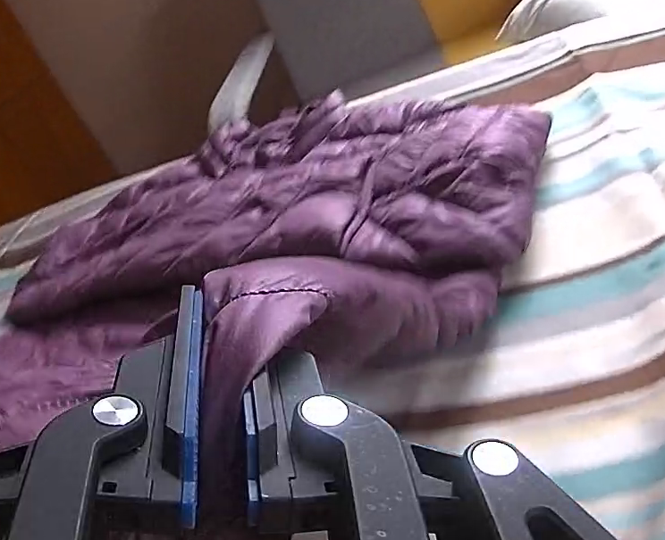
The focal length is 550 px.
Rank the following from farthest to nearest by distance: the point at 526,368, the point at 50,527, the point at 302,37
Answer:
the point at 302,37
the point at 526,368
the point at 50,527

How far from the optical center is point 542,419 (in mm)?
252

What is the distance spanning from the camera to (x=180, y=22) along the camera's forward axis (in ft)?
5.075

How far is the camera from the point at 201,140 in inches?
72.63

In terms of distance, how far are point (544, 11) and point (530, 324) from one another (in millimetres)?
658

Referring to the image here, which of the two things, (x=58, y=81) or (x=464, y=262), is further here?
(x=58, y=81)

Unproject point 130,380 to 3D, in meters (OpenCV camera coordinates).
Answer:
(-0.035, 0.021, 0.092)

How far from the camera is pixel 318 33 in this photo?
1210mm

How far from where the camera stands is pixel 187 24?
155.1 centimetres

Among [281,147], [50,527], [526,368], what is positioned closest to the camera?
[50,527]

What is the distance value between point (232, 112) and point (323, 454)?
0.917m

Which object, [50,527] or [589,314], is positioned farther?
[589,314]

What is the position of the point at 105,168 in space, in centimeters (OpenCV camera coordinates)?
(-86.2, -37.9, 194.9)

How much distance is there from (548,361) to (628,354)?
0.045m

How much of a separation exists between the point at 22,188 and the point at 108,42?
58.3 centimetres

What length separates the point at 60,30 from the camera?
1617 mm

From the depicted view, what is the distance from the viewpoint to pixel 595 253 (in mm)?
312

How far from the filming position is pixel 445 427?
276 millimetres

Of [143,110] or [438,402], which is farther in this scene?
[143,110]

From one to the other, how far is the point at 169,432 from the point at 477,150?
0.325 meters

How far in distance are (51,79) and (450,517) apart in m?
2.067

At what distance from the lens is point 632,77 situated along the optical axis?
0.419 meters

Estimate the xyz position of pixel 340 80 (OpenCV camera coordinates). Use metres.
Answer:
(0.029, -0.446, 1.258)
